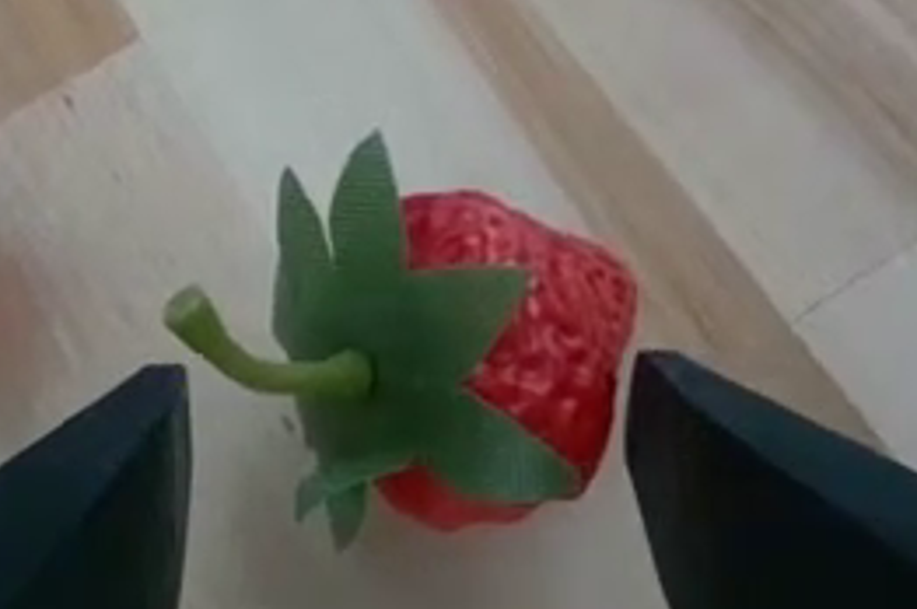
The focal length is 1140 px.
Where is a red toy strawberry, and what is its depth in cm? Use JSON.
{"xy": [453, 316], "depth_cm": 10.0}
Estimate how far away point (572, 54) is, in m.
0.138
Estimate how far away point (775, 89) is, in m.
0.133
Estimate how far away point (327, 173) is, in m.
0.137
